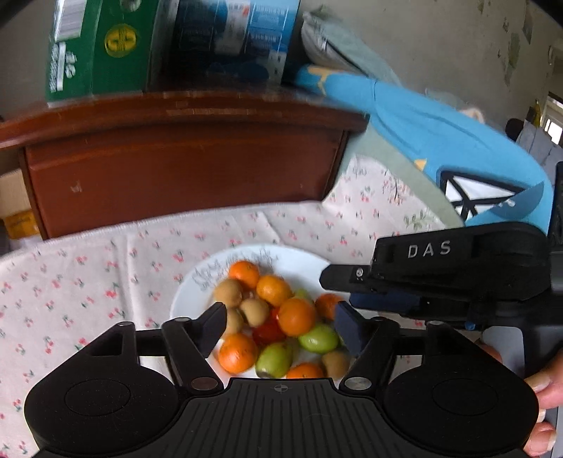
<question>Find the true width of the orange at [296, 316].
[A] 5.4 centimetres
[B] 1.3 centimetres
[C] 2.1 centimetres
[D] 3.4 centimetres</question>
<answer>D</answer>
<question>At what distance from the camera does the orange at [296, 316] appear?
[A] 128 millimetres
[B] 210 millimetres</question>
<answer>B</answer>
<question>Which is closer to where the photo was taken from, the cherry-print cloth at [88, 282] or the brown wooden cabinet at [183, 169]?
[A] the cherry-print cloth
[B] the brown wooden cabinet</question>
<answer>A</answer>
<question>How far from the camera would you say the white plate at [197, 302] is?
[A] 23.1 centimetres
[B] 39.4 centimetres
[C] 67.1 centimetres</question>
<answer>A</answer>
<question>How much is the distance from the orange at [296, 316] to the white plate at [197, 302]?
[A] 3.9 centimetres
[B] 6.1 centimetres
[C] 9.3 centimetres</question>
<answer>C</answer>
